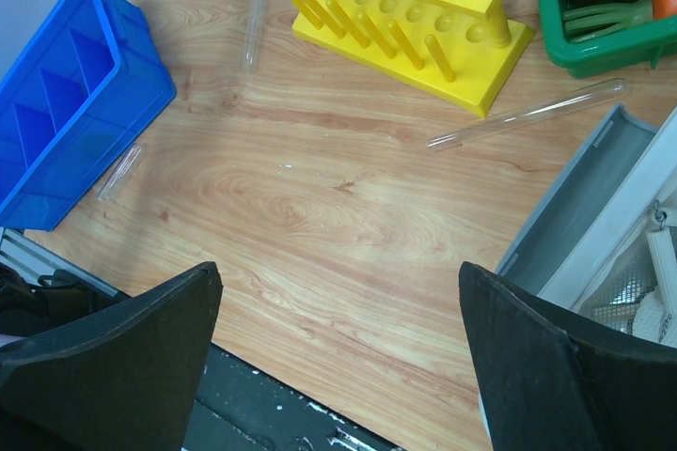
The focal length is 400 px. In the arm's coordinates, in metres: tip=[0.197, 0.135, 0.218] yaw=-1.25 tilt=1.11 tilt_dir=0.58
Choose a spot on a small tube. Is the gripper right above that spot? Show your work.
Small tube: pixel (660, 240)
Spot straight below the gripper: (454, 281)
Gap right in the image ≈ 0.130 m
Gap up in the image ≈ 0.019 m
Image right, in the arm's axes = (cos(yaw), sin(yaw)) = (cos(-1.25), sin(-1.25)) = (0.315, -0.949)
Image up, in the arm's axes = (-sin(yaw), cos(yaw)) = (0.949, 0.315)
Move = gap right · image right + gap up · image up = 0.130 · (0.315, -0.949) + 0.019 · (0.949, 0.315) = (0.059, -0.117) m
Goal = tip + move = (0.197, 0.135) + (0.059, -0.117) = (0.256, 0.018) m
Distance to move = √(0.059² + (-0.117)²) = 0.131 m
Lined up (within 0.02 m)? 0.131 ≥ 0.02, so no
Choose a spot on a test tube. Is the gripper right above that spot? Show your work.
Test tube: pixel (610, 89)
Spot straight below the gripper: (454, 281)
Gap right in the image ≈ 0.122 m
Gap up in the image ≈ 0.133 m
Image right, in the arm's axes = (cos(yaw), sin(yaw)) = (cos(-1.25), sin(-1.25)) = (0.315, -0.949)
Image up, in the arm's axes = (-sin(yaw), cos(yaw)) = (0.949, 0.315)
Move = gap right · image right + gap up · image up = 0.122 · (0.315, -0.949) + 0.133 · (0.949, 0.315) = (0.165, -0.074) m
Goal = tip + move = (0.197, 0.135) + (0.165, -0.074) = (0.362, 0.061) m
Distance to move = √(0.165² + (-0.074)²) = 0.181 m
Lined up (within 0.02 m)? 0.181 ≥ 0.02, so no
